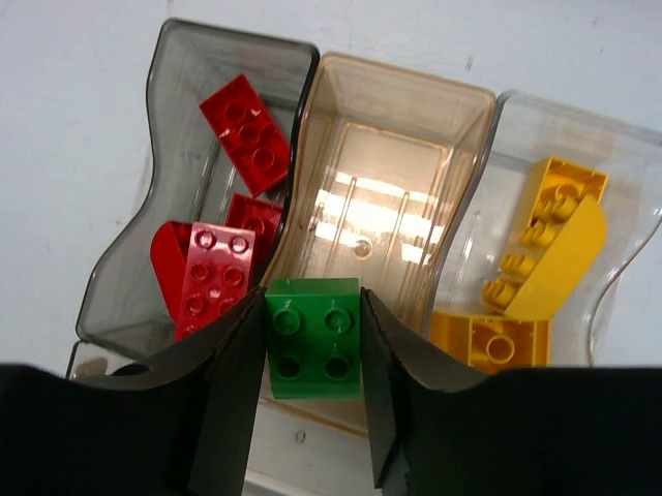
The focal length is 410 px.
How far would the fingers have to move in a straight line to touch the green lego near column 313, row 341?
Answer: I'd put it at 2.0 centimeters.
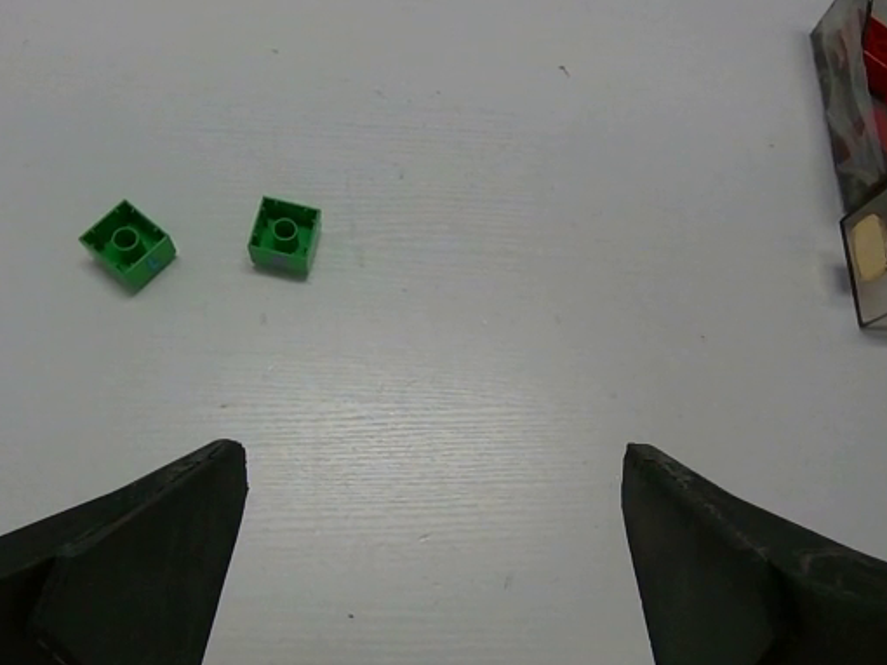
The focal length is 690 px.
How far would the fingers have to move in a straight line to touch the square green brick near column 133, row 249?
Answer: I'd put it at 27.0 centimeters.
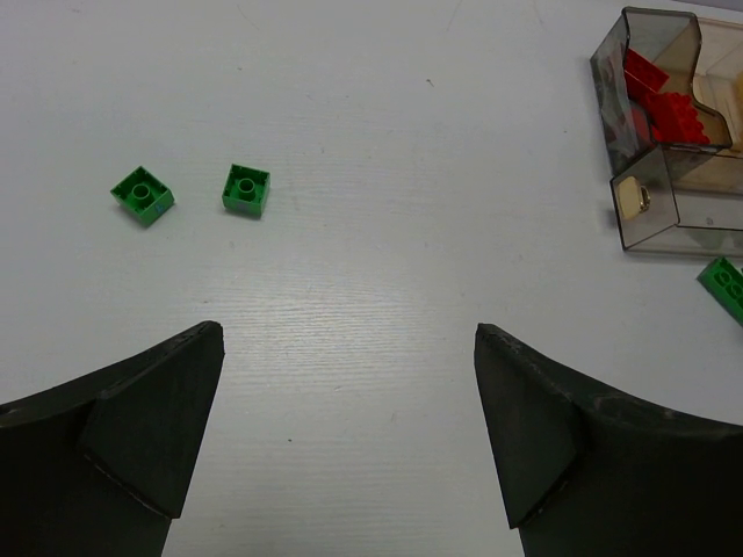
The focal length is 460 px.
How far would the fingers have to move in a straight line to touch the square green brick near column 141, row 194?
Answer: I'd put it at 28.6 centimeters.
